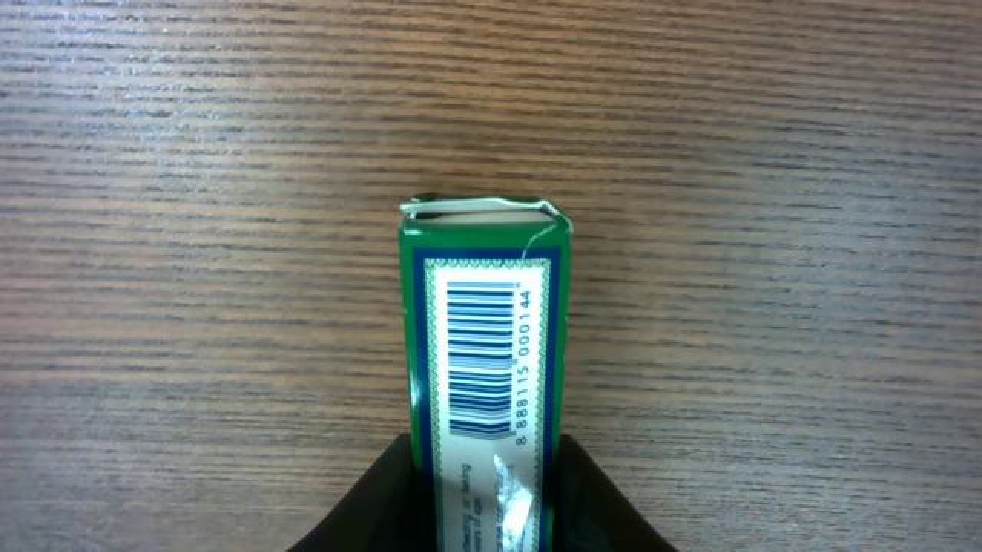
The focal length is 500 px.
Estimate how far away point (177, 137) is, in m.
0.096
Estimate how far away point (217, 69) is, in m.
0.093
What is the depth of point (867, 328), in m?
0.111
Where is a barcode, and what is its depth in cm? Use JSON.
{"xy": [479, 299], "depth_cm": 7.7}
